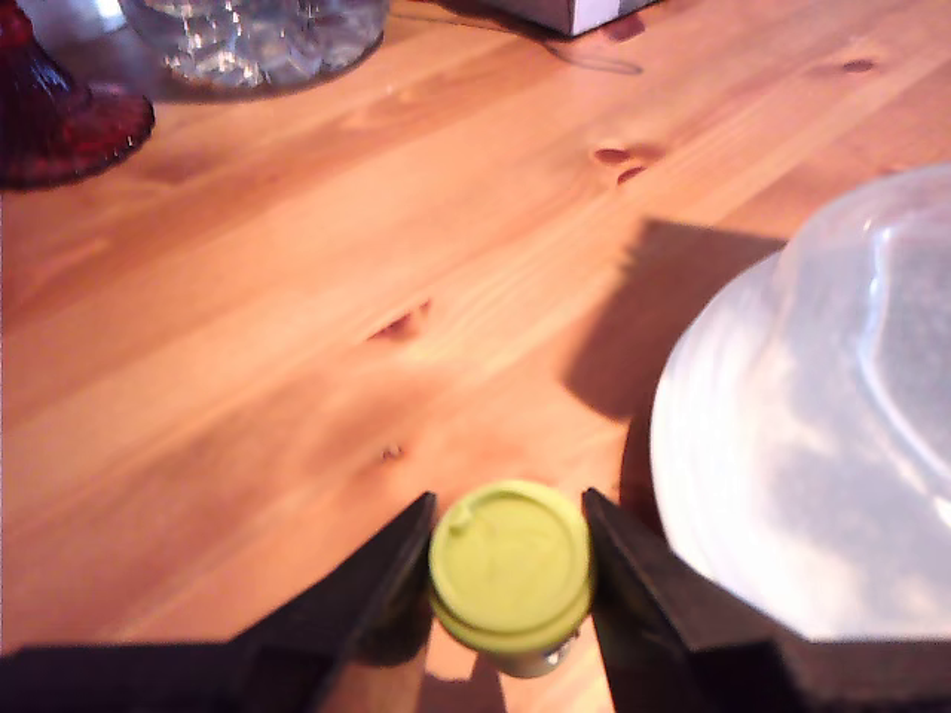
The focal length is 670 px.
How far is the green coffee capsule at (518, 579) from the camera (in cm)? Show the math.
Real size: about 2.6 cm
Endpoints: (430, 579), (592, 579)
Size in the image = 592 - 430 = 162 px
Depth = focal length * real size / size in the image = 670 * 2.6 / 162 = 10.8 cm
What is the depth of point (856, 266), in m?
0.24
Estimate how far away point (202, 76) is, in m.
0.36
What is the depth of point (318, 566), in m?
0.20
